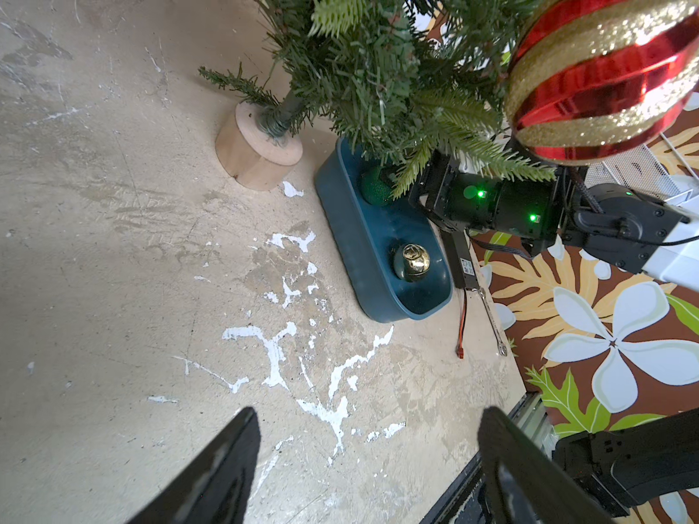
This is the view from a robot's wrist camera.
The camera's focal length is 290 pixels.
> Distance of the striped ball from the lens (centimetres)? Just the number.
11.1
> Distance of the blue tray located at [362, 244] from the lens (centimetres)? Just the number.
34.3
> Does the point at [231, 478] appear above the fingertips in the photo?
No.
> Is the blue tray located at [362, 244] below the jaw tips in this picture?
No.
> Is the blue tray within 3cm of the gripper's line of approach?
No.
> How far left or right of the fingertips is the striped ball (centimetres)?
right by 8.9
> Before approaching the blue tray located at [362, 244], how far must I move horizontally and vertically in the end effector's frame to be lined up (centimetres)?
left by 1.0 / down by 5.3
